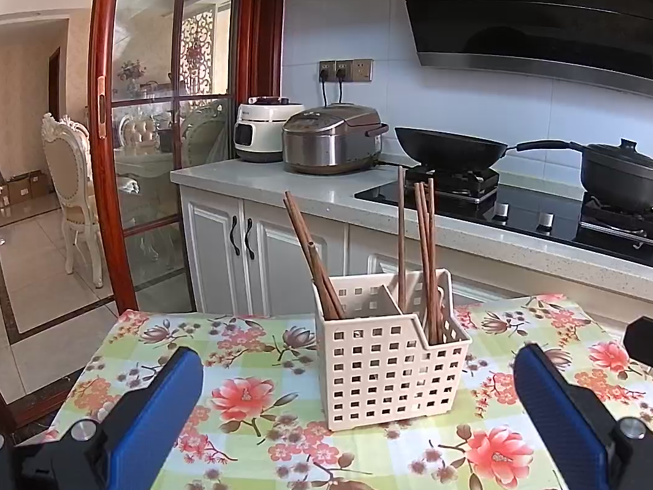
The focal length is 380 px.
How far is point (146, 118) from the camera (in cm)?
123.6
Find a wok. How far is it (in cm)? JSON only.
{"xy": [452, 148], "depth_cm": 86.2}
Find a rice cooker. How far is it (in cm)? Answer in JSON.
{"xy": [333, 141], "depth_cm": 111.7}
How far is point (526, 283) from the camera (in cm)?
66.9
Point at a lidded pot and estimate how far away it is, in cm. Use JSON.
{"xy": [627, 175], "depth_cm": 66.2}
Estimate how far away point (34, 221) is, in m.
3.101
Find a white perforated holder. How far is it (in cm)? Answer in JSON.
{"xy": [394, 365], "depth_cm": 34.2}
